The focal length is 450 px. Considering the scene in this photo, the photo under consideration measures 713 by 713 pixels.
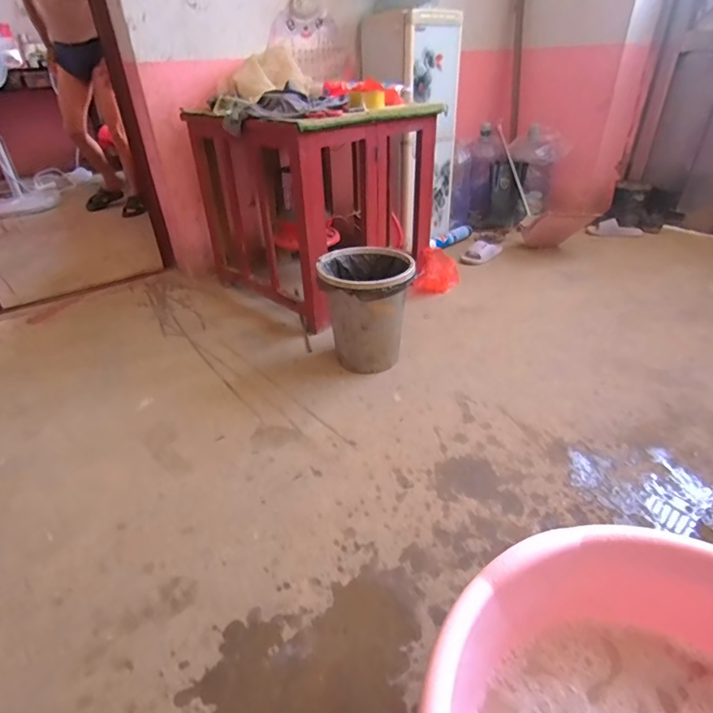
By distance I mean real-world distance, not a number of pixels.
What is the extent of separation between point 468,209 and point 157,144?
4.728 feet

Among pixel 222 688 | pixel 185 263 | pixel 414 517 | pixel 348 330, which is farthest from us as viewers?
pixel 185 263

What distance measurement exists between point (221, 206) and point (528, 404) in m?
1.23

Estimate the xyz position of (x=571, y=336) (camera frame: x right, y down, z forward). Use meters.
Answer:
(0.672, -0.062, 1.419)

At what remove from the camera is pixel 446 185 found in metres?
2.03

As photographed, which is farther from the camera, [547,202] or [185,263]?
[547,202]

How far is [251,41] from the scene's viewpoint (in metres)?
1.58

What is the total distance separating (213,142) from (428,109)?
0.71m

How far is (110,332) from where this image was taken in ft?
4.93

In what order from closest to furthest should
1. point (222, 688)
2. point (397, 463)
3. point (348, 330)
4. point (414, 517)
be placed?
point (222, 688) < point (414, 517) < point (397, 463) < point (348, 330)

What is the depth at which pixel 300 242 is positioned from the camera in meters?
1.37

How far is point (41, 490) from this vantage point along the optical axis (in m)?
0.97

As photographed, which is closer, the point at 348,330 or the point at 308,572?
the point at 308,572

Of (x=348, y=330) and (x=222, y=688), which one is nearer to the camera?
(x=222, y=688)

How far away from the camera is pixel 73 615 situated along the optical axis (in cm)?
75.8

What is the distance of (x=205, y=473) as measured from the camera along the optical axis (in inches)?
39.84

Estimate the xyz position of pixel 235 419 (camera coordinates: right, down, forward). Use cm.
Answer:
(-30.9, 16.1, 116.1)

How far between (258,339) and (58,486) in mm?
676

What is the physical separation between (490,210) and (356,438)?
5.562 feet

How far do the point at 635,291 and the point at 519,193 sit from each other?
81.0 centimetres

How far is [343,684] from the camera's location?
26.19 inches

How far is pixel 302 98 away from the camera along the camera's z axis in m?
1.33

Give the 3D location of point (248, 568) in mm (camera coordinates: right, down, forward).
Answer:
(-197, 386, 825)
